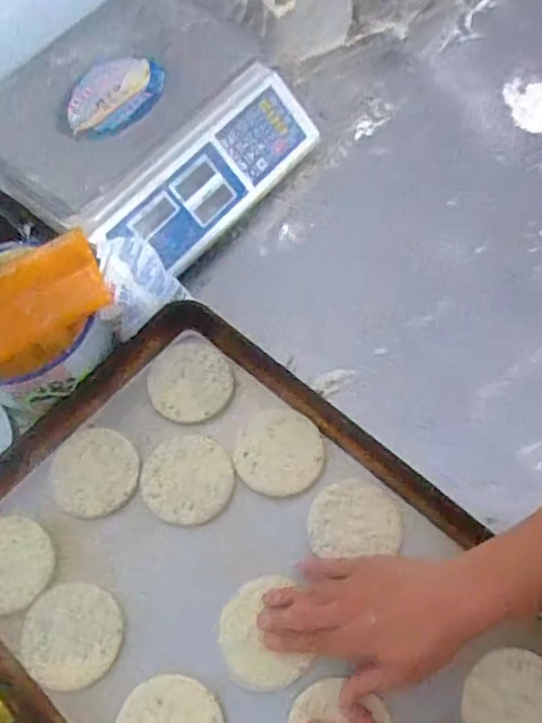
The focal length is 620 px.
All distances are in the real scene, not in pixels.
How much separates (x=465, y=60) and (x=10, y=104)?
2.114 ft

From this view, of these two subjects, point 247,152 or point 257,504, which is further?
point 247,152

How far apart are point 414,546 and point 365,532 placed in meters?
0.089

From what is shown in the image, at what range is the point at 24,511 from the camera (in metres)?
0.626

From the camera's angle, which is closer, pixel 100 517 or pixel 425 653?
pixel 425 653

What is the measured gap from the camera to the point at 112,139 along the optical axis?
2.475 ft

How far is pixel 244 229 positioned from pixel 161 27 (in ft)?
0.993

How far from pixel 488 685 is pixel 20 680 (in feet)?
1.402

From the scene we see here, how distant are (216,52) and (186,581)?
65.8 cm

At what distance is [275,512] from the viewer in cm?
62.4

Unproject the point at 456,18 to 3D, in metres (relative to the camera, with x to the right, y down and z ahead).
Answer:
(0.284, -0.525, 0.979)

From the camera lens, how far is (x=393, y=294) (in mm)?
751

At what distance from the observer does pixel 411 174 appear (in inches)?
33.13

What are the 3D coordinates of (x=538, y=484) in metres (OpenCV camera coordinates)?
(0.280, 0.129, 0.645)

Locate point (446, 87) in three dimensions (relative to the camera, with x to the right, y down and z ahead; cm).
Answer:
(25.3, -39.4, 91.5)

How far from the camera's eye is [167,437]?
2.162 feet

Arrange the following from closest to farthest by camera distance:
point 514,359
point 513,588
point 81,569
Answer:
point 513,588
point 81,569
point 514,359

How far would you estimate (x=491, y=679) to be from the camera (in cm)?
54.6

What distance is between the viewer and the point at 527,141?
0.862m

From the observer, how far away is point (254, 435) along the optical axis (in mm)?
654

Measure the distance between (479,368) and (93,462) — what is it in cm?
43.7

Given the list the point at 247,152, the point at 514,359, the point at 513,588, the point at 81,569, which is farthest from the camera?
the point at 247,152

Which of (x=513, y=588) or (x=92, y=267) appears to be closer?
(x=513, y=588)
